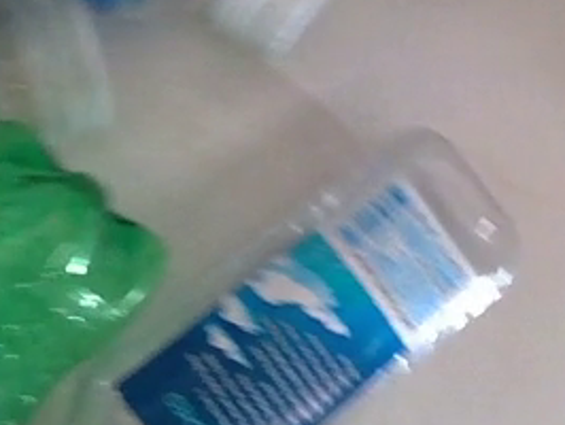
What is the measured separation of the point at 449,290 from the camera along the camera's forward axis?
22.3 centimetres

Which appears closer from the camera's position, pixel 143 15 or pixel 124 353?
pixel 124 353

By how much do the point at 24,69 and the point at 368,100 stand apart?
4.23 inches

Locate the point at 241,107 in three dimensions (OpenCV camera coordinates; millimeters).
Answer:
(-12, -33, 270)

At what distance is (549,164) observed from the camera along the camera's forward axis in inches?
11.25

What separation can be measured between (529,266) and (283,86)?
0.341ft

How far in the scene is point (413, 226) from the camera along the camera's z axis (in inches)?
8.71

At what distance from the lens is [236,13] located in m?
0.23

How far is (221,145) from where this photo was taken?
268mm

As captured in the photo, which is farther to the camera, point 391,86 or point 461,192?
point 391,86

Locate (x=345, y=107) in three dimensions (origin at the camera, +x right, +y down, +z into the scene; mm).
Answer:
(21, -35, 276)

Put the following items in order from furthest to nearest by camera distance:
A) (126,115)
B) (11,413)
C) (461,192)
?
(126,115) → (461,192) → (11,413)

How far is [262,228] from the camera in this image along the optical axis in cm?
26.8

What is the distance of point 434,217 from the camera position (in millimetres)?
224

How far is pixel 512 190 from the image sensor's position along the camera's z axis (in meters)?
0.28

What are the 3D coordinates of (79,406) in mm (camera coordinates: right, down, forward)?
(-47, 46, 212)

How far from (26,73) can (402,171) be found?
99 millimetres

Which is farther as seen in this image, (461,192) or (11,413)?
(461,192)

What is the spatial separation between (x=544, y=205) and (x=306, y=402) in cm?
12.2

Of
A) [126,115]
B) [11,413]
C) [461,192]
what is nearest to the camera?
[11,413]

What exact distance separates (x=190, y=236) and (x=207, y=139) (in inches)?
1.21

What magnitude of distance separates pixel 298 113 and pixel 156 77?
45mm

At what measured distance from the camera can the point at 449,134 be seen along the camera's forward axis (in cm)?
28.1
